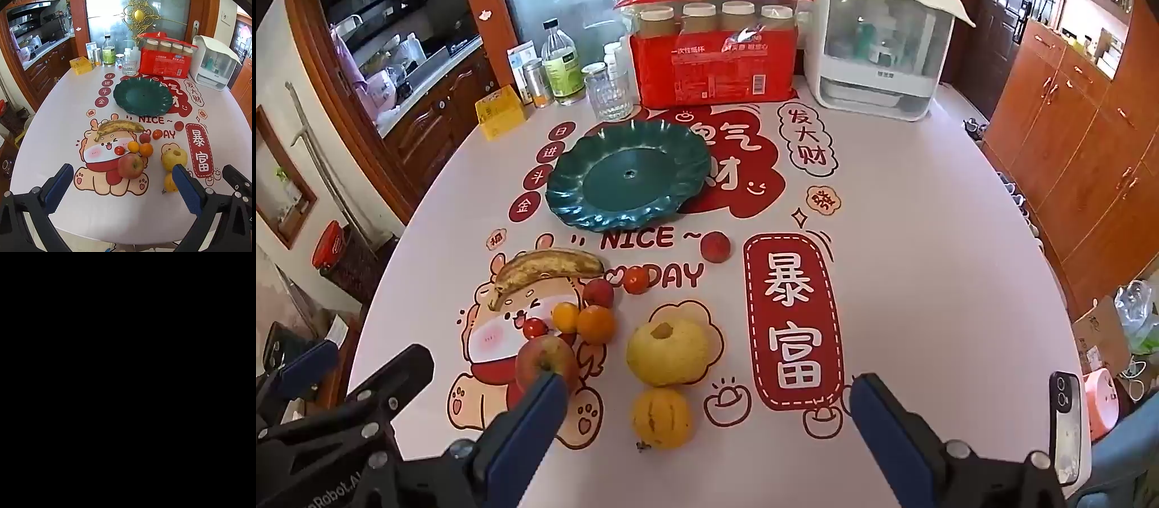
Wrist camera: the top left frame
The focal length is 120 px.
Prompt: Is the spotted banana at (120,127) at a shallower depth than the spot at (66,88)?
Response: yes

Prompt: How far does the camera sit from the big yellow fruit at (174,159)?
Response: about 10.7 inches

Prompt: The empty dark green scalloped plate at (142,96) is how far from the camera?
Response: about 18.9 inches

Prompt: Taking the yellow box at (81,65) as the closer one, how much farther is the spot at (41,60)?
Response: about 17.8 inches

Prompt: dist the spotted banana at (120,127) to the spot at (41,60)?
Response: about 58.9 inches

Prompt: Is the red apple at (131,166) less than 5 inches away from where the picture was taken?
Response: no

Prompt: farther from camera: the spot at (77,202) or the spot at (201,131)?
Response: the spot at (201,131)

